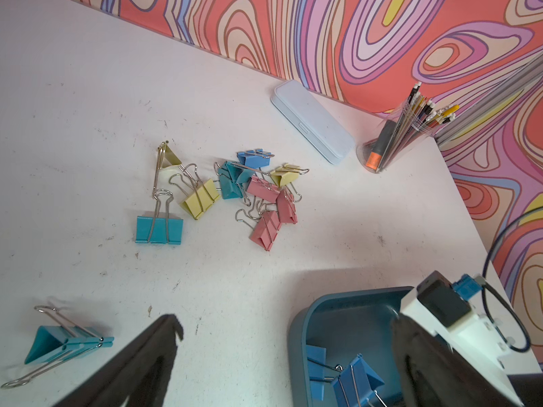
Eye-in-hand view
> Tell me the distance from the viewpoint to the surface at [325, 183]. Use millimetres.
Estimated at 455mm.
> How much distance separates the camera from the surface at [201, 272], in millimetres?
The depth is 302mm.
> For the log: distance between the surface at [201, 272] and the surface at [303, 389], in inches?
Looks like 6.8in.
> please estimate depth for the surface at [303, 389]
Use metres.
I'd estimate 0.241m.
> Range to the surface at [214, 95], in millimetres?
Roughly 440mm.
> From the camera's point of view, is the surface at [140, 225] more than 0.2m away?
yep
